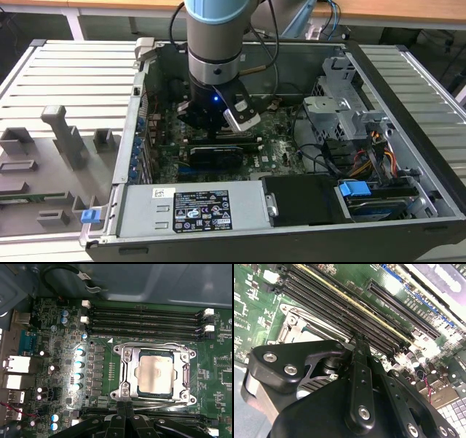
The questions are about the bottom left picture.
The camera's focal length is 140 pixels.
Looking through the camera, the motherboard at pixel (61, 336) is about eighteen centimetres away.
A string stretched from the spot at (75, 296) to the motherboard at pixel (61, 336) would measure five centimetres.
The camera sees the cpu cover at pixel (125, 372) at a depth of seventeen centimetres.
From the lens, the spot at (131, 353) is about seventeen centimetres away.
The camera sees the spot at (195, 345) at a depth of eighteen centimetres.
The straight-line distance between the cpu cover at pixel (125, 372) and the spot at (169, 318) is nine centimetres.
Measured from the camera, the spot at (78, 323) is eighteen centimetres away.
